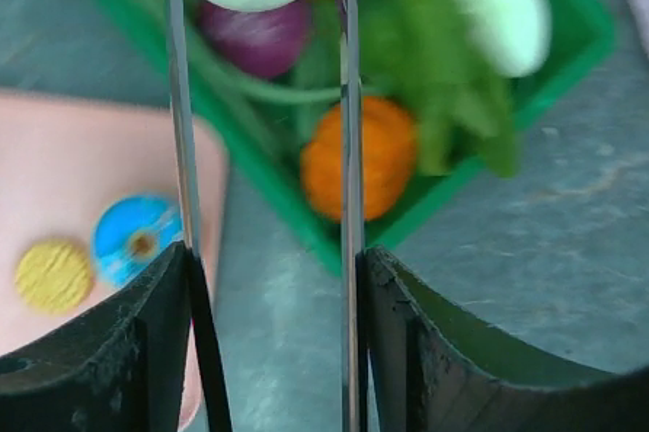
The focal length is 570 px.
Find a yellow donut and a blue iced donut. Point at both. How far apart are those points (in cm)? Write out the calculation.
Yellow donut: at (53, 280), depth ≈ 36.8 cm
Blue iced donut: at (140, 224), depth ≈ 35.7 cm
Gap across the image ≈ 7.0 cm
Depth gap = 36.8 − 35.7 = 1.1 cm
Distance = √(gap across the image² + depth gap²) = √(7.0² + 1.1²) = 7.1 cm
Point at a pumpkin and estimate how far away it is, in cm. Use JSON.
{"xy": [390, 134], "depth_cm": 33.2}
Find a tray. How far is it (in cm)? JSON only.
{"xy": [2, 170], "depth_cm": 37.4}
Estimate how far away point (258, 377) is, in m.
0.399
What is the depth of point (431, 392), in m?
0.082
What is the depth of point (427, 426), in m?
0.085
